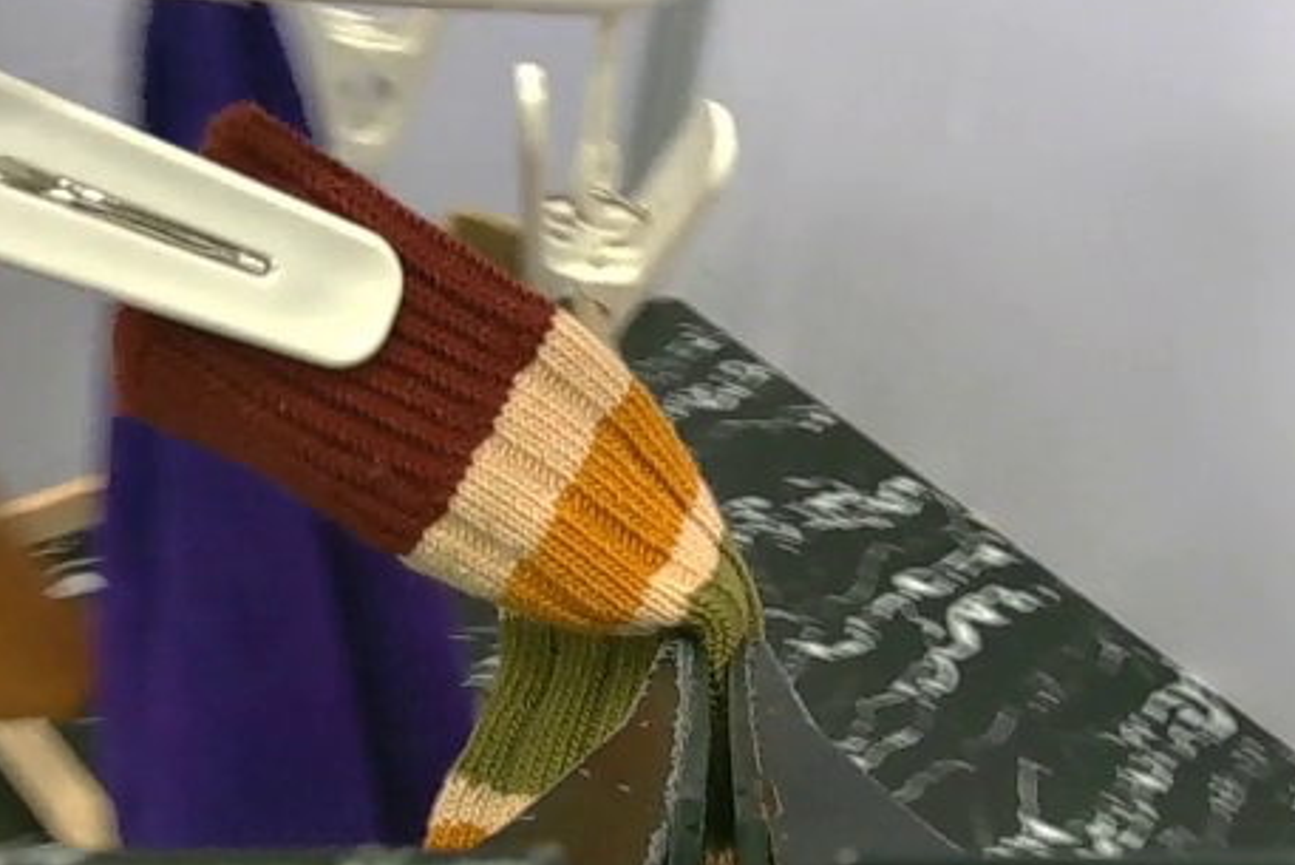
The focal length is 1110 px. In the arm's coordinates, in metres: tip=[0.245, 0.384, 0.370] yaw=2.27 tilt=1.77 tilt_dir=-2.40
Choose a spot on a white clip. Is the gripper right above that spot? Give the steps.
White clip: pixel (126, 225)
Where the gripper would land: (717, 664)
Error right in the image: about -0.070 m
Error up in the image: about 0.000 m
Image right, in the arm's axes = (cos(yaw), sin(yaw)) = (cos(2.27), sin(2.27)) = (-0.644, 0.765)
Image up, in the arm's axes = (-sin(yaw), cos(yaw)) = (-0.765, -0.644)
Move = error right * image right + error up * image up = -0.070 * (-0.644, 0.765) + 0.000 * (-0.765, -0.644) = (0.045, -0.054) m
Target = tip + move = (0.245, 0.384) + (0.045, -0.054) = (0.290, 0.330) m
Length of the move = sqrt(0.045^2 + (-0.054)^2) = 0.070 m
Lined up (within 0.02 m)? 0.070 >= 0.02, so no
